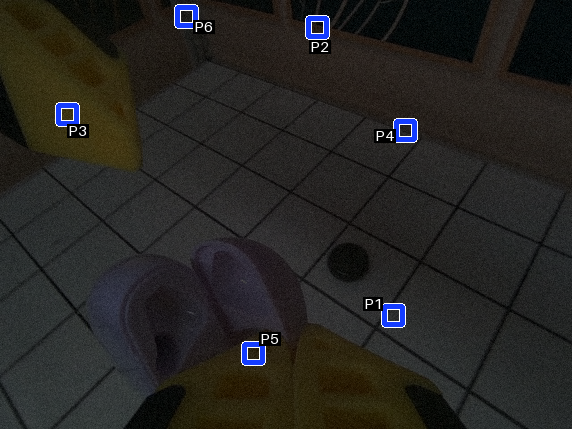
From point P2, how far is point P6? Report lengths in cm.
33.5 centimetres
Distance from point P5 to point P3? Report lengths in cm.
9.7 centimetres
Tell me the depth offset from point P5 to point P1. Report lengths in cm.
30.4 centimetres
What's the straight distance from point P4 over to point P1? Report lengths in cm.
30.9 centimetres
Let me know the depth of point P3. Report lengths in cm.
11.3 centimetres
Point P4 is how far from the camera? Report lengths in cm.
55.7 centimetres
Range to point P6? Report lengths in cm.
74.8 centimetres
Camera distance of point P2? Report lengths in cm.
57.9 centimetres
